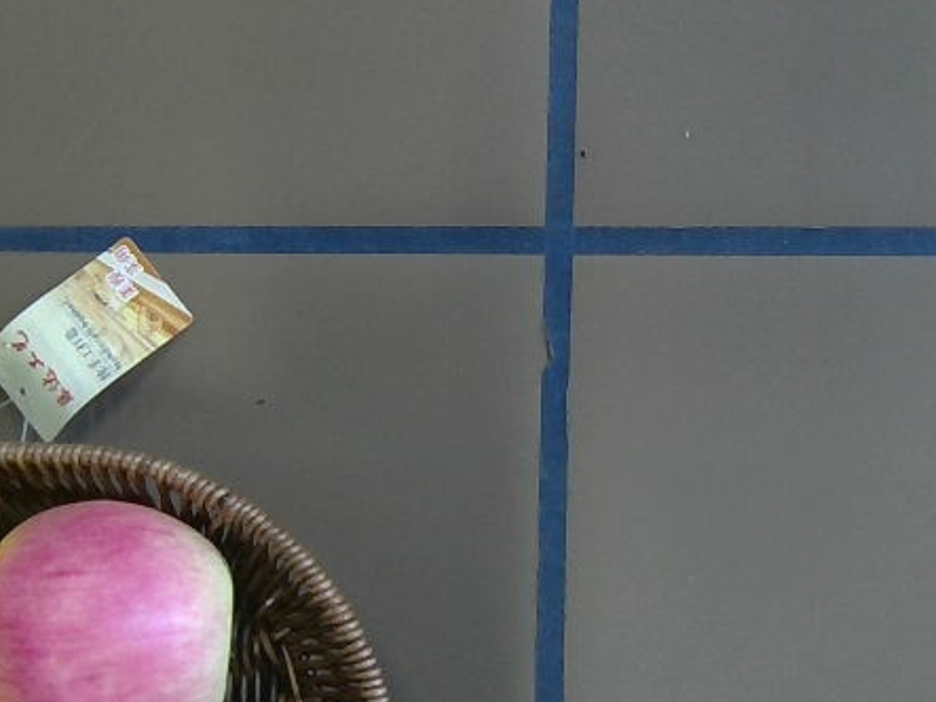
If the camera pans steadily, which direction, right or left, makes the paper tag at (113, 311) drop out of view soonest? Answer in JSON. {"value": "right"}
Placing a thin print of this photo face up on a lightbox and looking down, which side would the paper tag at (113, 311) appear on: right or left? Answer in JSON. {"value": "left"}
